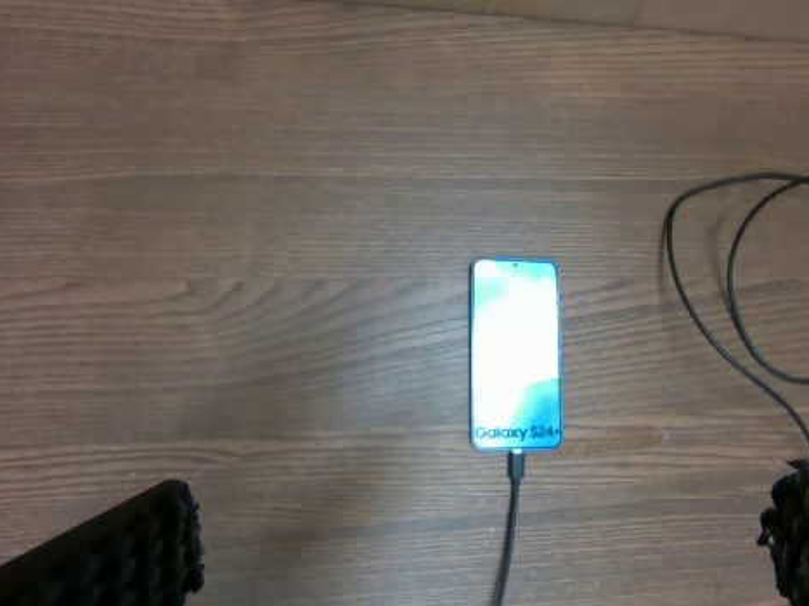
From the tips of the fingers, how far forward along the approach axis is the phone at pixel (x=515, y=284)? 0.370m.
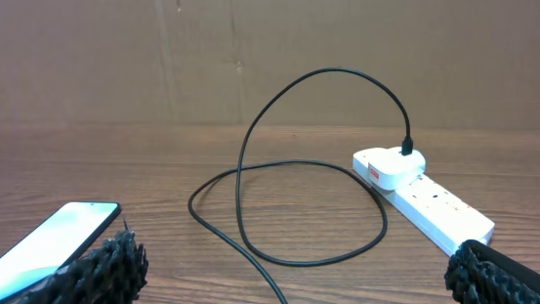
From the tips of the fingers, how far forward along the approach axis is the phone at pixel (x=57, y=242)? 0.191m.
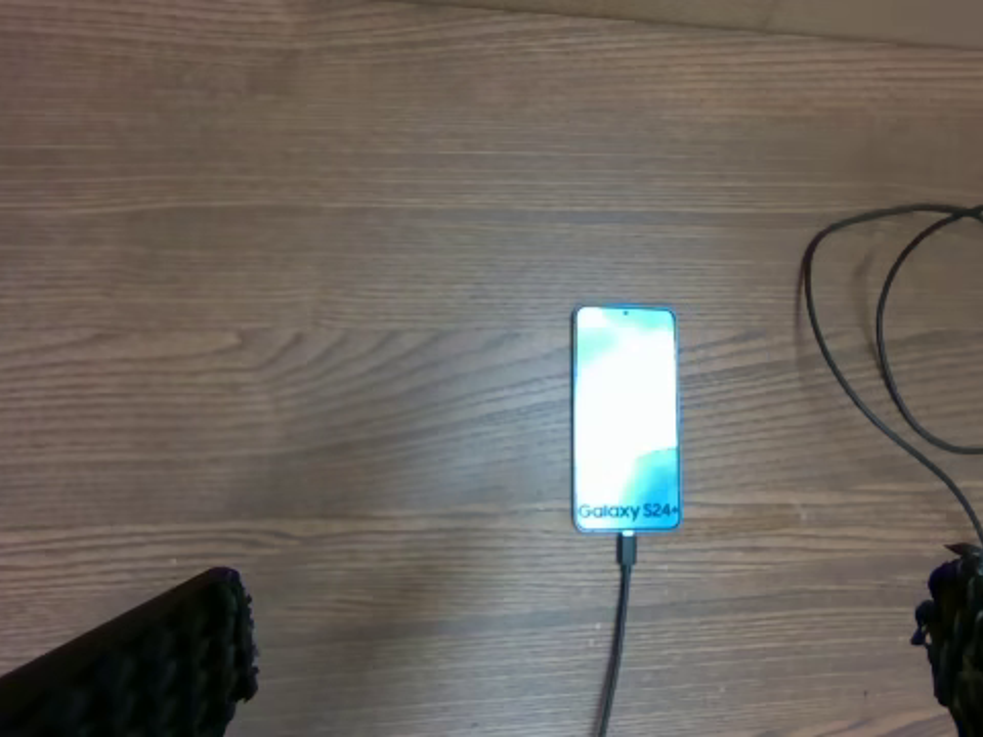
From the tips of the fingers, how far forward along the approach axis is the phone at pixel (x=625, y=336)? 0.369m.
